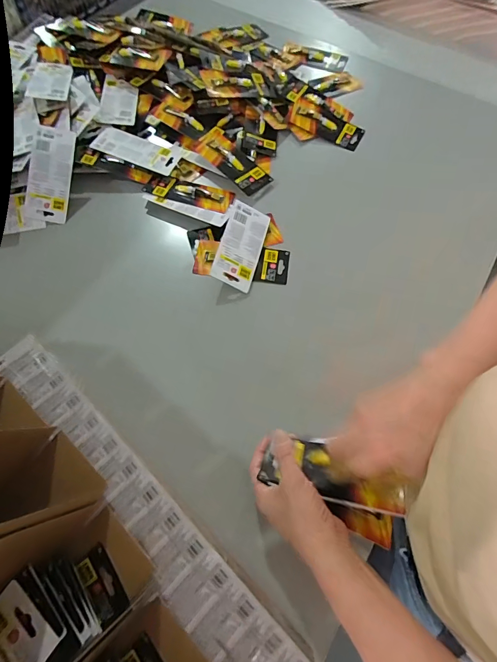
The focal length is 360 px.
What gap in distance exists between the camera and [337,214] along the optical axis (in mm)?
675

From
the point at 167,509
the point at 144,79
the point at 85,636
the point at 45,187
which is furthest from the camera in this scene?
the point at 144,79

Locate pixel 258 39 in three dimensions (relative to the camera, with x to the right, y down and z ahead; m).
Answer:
(0.025, -0.702, 0.876)

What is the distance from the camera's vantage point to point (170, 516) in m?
0.403

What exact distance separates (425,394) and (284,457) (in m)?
0.155

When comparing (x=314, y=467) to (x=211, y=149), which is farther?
(x=211, y=149)

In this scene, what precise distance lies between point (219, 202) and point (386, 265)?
325 millimetres

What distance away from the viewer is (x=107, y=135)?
67.3 cm

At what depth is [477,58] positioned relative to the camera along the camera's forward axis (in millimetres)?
835

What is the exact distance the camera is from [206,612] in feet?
1.206

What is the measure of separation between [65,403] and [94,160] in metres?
0.449

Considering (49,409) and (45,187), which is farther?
(45,187)

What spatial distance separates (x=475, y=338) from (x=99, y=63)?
844 mm

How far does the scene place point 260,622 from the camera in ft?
1.204

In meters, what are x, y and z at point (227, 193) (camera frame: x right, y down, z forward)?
(-0.038, -0.252, 0.663)

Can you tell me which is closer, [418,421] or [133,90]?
[418,421]

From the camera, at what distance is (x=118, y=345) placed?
2.004 feet

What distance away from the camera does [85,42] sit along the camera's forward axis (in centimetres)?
73.8

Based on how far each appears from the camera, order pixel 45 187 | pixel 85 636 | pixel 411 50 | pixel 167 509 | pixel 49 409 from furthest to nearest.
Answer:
pixel 411 50
pixel 45 187
pixel 49 409
pixel 167 509
pixel 85 636

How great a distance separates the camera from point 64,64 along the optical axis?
741 millimetres

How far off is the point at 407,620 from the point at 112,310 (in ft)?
1.861

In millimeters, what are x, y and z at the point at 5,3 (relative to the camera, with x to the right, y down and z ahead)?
(-504, -679, 754)

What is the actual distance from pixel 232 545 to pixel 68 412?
0.258 meters
